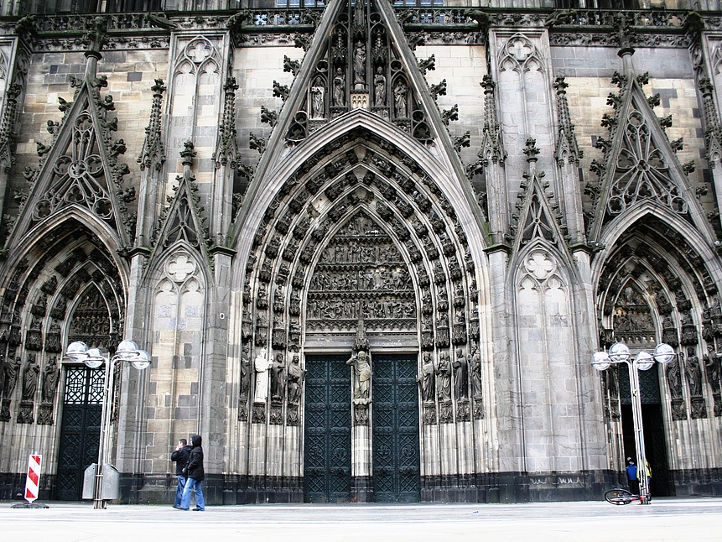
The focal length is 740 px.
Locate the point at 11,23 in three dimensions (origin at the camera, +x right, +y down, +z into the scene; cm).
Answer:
(-929, -657, 1980)

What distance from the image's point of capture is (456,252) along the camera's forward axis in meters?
18.1

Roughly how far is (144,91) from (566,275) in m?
12.0

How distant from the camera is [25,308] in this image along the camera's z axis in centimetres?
1834

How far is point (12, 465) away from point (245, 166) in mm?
8929

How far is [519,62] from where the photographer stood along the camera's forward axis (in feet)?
61.6

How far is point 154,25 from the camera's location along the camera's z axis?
20.0 m

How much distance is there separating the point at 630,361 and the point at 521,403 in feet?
8.45

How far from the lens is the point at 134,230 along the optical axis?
17.9 m

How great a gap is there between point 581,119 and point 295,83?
7554 millimetres

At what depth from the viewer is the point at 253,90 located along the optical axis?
19.6m

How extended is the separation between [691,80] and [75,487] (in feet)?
62.4

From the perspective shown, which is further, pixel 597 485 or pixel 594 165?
pixel 594 165

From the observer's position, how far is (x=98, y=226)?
17.8 metres

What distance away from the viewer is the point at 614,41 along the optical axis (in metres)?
19.6

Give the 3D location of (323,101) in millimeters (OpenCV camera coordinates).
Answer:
(-968, -4349, 18981)

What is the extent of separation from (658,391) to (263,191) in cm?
1102

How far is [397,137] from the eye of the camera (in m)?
18.5

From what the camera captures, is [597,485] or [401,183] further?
[401,183]

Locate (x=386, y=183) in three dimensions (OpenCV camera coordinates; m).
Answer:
(0.68, -2.28, 19.16)
